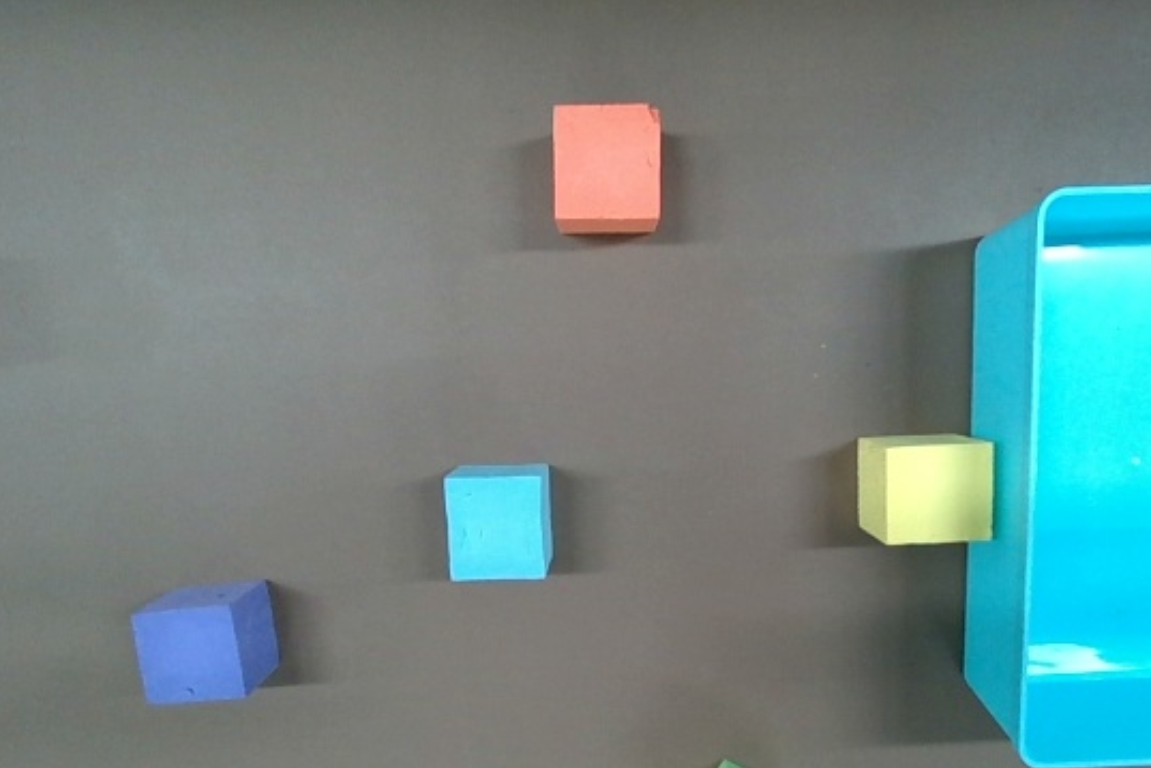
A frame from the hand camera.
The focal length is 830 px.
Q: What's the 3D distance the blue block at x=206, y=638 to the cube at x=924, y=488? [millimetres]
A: It comes to 441 mm.
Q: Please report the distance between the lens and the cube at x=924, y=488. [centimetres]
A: About 49 cm.
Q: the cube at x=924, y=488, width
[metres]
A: Close to 0.08 m.
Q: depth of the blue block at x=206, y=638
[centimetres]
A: Close to 50 cm.
